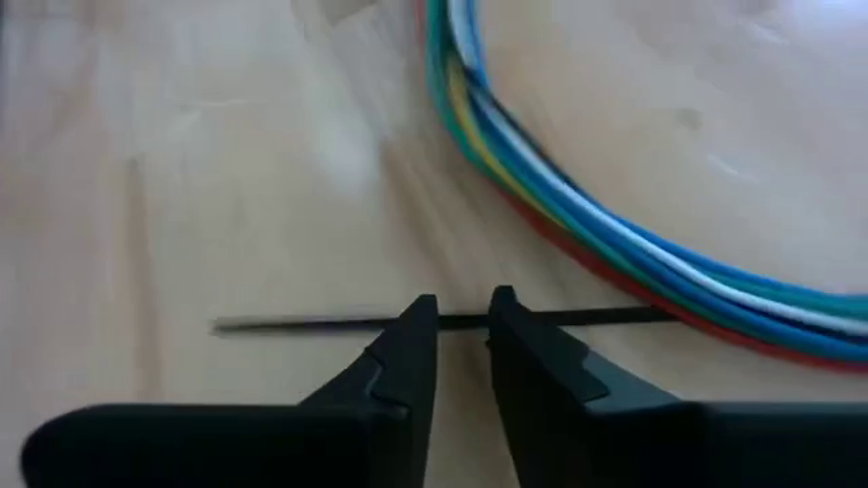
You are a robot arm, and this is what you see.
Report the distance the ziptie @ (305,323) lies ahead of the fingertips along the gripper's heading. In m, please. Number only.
0.008
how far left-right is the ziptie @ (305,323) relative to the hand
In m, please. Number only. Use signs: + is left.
0.045
